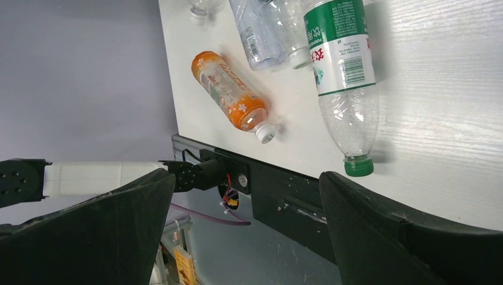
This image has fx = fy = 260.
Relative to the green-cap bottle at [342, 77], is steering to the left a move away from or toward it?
Away from.

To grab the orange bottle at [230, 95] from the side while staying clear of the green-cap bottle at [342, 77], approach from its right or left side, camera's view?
Left.

